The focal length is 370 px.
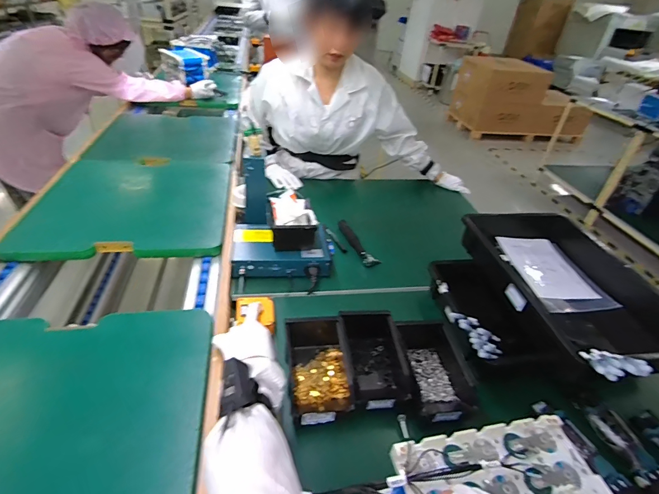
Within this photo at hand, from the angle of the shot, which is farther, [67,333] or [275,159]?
[275,159]

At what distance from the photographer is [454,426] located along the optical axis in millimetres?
620

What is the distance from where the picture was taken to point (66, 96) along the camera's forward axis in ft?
5.33

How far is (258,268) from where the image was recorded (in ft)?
2.78

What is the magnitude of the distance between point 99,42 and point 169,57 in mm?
355

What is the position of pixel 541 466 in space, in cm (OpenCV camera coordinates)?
(25.6, 26.5, 44.5)

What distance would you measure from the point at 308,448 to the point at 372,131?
979mm

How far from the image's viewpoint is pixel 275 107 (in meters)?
1.15

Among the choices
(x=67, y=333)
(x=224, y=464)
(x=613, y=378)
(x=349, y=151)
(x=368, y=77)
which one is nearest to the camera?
(x=224, y=464)

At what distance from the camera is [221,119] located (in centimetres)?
195.6

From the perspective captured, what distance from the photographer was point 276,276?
0.86 metres

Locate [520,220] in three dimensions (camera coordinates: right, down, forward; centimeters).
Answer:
(49.9, -6.9, 96.2)

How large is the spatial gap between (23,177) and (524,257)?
202.2 centimetres

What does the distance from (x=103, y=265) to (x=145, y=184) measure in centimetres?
33.9

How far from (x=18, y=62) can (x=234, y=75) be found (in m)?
1.04

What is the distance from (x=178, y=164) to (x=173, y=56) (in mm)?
731

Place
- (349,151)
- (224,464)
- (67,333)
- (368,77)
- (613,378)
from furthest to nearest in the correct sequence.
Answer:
(349,151), (368,77), (67,333), (613,378), (224,464)

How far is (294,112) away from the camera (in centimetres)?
114.3

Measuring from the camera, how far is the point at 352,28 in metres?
0.96

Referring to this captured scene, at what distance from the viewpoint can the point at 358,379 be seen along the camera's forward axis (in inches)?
26.68

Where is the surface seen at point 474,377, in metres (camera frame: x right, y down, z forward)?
(0.272, 0.245, 0.693)

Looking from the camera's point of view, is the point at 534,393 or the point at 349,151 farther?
the point at 349,151

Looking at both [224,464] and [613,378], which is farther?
[613,378]
